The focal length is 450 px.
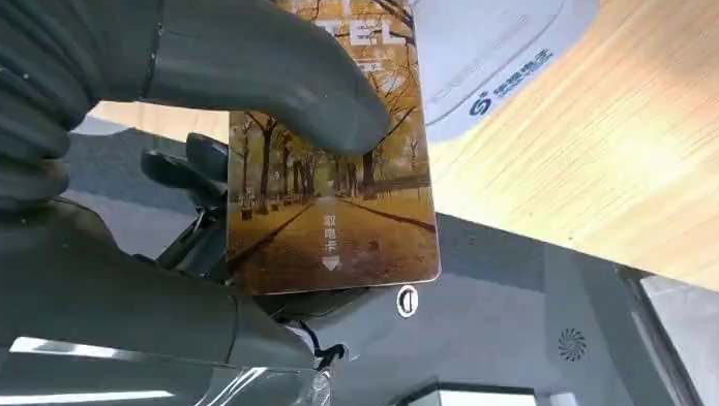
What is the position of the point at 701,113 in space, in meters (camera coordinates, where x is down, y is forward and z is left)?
(-0.047, 0.225, -0.180)

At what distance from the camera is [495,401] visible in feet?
11.128

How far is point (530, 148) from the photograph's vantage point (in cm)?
23.7

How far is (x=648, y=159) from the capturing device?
0.252m

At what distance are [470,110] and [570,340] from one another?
1.326 m

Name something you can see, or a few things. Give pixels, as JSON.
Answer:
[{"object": "card", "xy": [336, 155]}]

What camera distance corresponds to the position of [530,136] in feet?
0.757

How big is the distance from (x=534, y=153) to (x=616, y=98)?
0.155 feet

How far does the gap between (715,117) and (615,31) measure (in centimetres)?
9.6

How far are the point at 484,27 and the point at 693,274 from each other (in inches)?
13.71

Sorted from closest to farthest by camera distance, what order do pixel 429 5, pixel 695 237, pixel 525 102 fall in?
pixel 429 5 → pixel 525 102 → pixel 695 237

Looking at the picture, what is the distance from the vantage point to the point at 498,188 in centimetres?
26.0

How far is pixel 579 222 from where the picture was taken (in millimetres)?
296

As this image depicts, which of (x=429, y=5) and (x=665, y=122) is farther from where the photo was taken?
(x=665, y=122)

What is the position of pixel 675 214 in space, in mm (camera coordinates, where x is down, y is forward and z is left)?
(8, 300, -220)

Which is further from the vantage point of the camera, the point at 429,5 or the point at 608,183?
the point at 608,183

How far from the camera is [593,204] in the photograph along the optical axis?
0.281m

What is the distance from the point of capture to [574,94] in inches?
8.32
